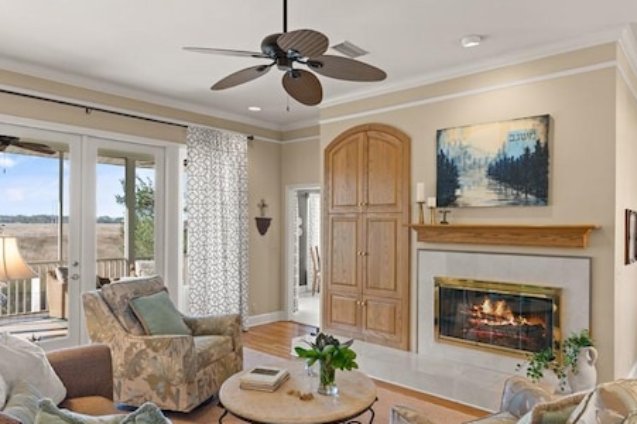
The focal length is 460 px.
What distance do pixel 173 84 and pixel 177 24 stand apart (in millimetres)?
1543

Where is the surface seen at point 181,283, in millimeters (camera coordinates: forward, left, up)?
(5603, 1667, -881)

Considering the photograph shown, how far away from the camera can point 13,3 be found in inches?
126

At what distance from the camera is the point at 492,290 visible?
3926 millimetres

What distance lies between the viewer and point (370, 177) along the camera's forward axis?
4.90 m

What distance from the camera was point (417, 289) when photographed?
4.44m

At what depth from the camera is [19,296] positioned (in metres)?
4.37

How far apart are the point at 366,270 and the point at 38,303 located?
3267 millimetres

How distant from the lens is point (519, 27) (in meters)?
3.38

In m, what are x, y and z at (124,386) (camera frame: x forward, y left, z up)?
(3.26, 1.39, -1.26)

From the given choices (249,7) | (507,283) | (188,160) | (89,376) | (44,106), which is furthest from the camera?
(188,160)

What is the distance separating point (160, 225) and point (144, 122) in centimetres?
118

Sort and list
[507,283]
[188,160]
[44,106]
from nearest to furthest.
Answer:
1. [507,283]
2. [44,106]
3. [188,160]

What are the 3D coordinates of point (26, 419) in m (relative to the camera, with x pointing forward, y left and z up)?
(1.57, 1.01, -0.72)

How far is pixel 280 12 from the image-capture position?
10.7 feet

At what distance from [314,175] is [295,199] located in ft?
2.04

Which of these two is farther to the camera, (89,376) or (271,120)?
(271,120)

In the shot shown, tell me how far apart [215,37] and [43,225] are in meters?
2.52

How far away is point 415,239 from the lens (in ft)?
14.8

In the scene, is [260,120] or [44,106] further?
[260,120]

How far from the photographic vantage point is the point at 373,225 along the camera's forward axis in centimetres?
484

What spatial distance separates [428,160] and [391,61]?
3.21ft
